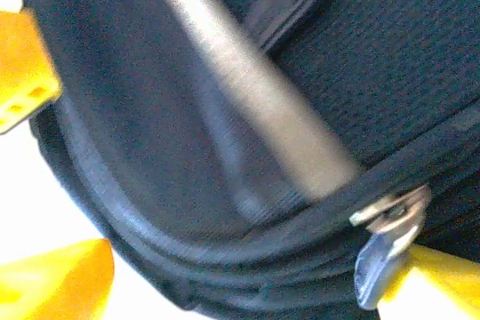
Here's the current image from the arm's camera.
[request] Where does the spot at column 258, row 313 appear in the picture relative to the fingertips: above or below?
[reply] below
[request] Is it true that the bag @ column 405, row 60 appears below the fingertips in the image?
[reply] nope
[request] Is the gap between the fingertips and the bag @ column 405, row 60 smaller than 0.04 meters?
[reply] nope
